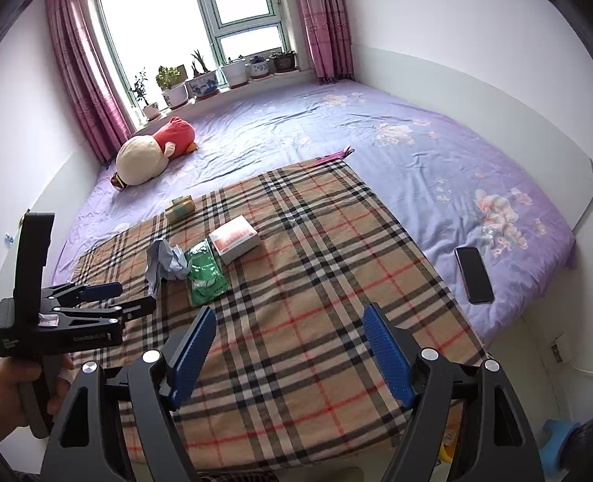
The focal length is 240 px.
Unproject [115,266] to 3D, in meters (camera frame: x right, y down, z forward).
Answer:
(-0.296, 0.041, 0.304)

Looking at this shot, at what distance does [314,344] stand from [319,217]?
154mm

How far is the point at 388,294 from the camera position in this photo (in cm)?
20.3

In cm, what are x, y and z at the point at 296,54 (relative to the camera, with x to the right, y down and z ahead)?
(1.2, -144.5, 141.4)

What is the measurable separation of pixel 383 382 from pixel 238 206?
0.287 metres

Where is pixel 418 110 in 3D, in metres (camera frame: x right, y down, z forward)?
(0.661, -0.708, 1.015)

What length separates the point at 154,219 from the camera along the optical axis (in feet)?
1.204

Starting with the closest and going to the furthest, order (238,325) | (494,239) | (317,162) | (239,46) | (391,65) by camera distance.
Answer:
1. (238,325)
2. (317,162)
3. (494,239)
4. (391,65)
5. (239,46)

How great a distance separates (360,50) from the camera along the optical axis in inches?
49.79

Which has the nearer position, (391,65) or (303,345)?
(303,345)

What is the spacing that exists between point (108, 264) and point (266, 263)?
0.976 feet

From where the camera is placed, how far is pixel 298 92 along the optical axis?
148.1 centimetres

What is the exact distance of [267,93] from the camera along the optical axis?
1.555 m

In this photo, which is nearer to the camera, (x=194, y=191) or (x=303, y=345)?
(x=303, y=345)

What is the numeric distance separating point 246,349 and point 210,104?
1.829m

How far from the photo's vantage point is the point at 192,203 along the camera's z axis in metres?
0.347

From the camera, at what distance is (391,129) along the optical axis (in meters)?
0.949

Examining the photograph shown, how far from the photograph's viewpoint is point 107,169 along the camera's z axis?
4.139ft

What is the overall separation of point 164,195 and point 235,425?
989 millimetres

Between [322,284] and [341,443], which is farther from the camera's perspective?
[322,284]

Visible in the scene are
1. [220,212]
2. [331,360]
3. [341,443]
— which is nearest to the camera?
[341,443]

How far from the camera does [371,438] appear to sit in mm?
123

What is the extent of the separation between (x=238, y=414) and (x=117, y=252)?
346 millimetres
